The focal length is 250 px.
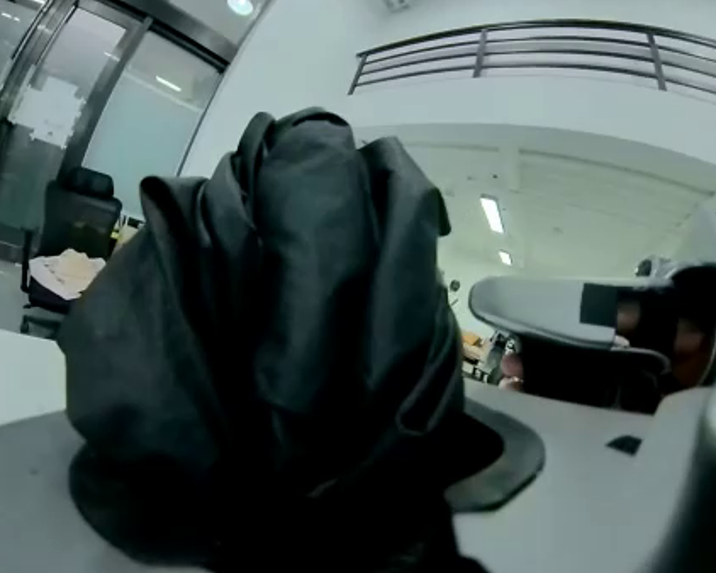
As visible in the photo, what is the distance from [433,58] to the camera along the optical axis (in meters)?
1.985

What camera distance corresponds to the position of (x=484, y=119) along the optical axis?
1.560m

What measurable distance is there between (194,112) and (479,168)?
309.7 cm

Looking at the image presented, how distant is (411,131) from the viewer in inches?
80.47

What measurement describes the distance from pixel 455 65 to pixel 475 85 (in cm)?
57.3

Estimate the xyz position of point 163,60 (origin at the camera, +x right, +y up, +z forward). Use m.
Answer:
(-1.705, 2.032, 1.360)

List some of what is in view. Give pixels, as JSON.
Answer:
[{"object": "umbrella", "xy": [284, 331]}]

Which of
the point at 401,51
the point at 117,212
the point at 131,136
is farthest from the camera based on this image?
the point at 401,51

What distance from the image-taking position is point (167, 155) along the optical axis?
5.851 feet

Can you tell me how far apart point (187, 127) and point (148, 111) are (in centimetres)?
40.6

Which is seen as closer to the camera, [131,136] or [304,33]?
[131,136]

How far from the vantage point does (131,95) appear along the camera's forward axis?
131.6cm

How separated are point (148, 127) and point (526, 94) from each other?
3.104m

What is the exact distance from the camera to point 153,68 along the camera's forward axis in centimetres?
133.4

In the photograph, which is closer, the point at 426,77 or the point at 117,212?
the point at 117,212

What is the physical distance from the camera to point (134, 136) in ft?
4.921

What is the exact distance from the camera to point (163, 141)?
1709mm

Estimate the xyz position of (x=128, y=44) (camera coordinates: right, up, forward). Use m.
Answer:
(-1.885, 2.018, 1.043)
